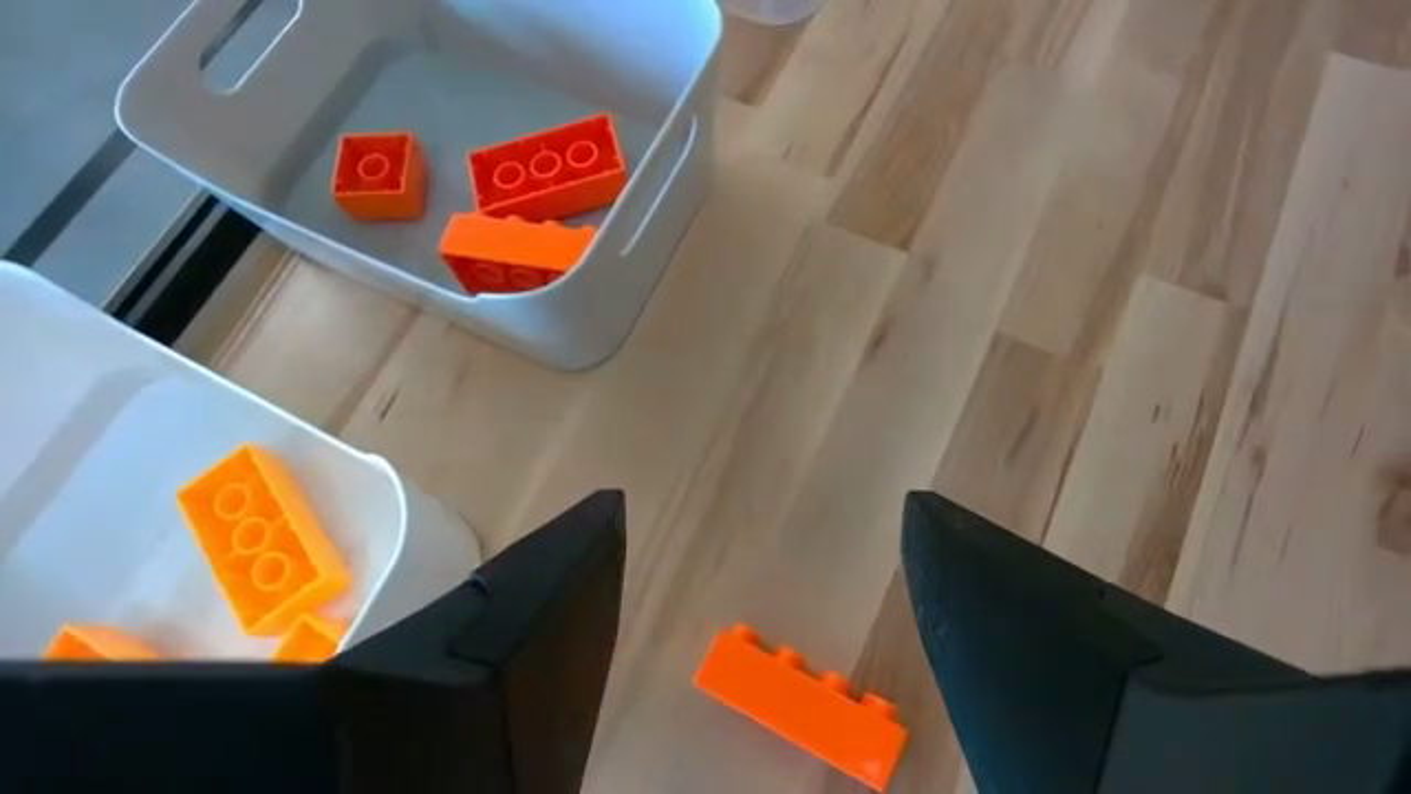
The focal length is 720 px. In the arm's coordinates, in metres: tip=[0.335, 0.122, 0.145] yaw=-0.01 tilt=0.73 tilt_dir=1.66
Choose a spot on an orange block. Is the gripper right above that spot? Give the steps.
Orange block: pixel (799, 704)
Spot straight below the gripper: (780, 620)
Offset right in the picture ≈ 0.005 m
Offset up in the picture ≈ -0.027 m
Picture right, in the arm's axes = (cos(yaw), sin(yaw)) = (cos(-0.01), sin(-0.01)) = (1.000, -0.010)
Picture up, in the arm's axes = (-sin(yaw), cos(yaw)) = (0.010, 1.000)
Move = offset right * picture right + offset up * picture up = 0.005 * (1.000, -0.010) + (-0.027) * (0.010, 1.000) = (0.005, -0.027) m
New position = tip + move = (0.335, 0.122) + (0.005, -0.027) = (0.340, 0.095) m
Length of the move = sqrt(0.005^2 + (-0.027)^2) = 0.027 m
Lined up (within 0.02 m)? 0.027 >= 0.02, so no
